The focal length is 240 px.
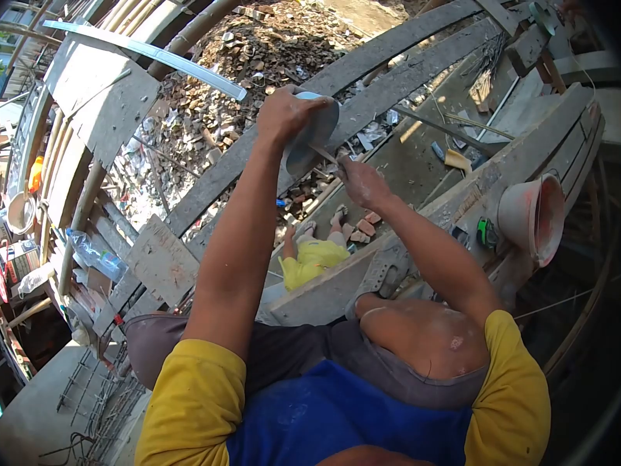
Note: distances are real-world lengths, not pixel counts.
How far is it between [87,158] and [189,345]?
0.867m

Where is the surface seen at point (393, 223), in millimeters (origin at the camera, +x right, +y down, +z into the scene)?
(142, -15, 395)

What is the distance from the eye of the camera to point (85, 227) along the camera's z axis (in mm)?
644

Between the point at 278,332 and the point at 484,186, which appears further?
the point at 484,186

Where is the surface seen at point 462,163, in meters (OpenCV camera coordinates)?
(1.596, -0.721, 2.051)

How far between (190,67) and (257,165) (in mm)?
436

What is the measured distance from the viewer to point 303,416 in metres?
0.209

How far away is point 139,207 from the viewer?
8.765 ft

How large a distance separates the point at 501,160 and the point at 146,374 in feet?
2.955

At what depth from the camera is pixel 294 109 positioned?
317mm

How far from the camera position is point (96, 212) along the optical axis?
65.3 centimetres

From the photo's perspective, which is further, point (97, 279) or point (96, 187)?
point (97, 279)

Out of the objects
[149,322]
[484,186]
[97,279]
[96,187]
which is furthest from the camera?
[97,279]

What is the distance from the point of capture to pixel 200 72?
0.453 meters

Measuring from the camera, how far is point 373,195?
42.6 cm

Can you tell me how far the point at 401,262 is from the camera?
1.732ft

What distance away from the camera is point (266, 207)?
11.64 inches

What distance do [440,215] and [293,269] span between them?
34.34 inches

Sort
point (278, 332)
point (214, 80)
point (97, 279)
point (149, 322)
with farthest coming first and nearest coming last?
point (97, 279), point (214, 80), point (278, 332), point (149, 322)

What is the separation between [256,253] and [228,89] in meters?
0.438

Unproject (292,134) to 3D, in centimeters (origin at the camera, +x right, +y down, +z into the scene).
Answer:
(-2.5, -14.5, 33.1)

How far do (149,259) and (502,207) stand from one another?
3.343ft

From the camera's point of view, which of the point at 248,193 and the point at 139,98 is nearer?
the point at 248,193
